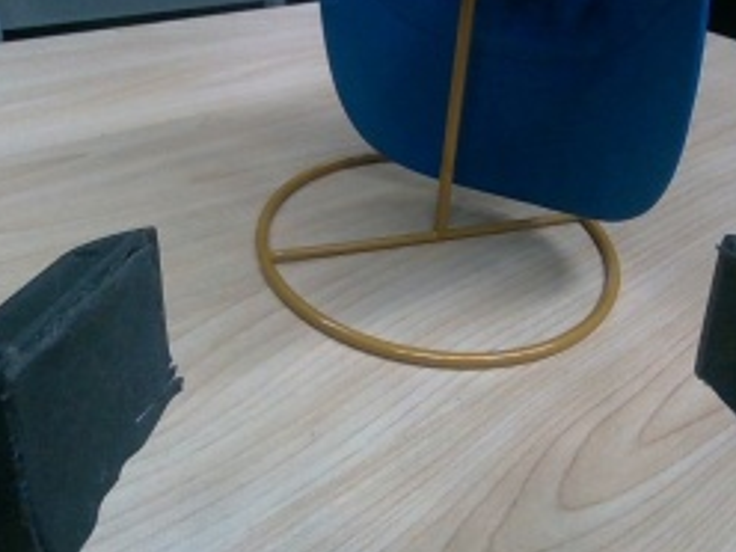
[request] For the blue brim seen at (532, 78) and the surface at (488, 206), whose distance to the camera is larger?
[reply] surface at (488, 206)
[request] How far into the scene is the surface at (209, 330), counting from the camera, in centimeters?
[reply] 23.6
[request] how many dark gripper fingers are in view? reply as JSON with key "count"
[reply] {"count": 2}
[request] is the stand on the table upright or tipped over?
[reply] upright
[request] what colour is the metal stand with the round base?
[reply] gold
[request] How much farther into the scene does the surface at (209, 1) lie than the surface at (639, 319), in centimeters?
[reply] 152.1
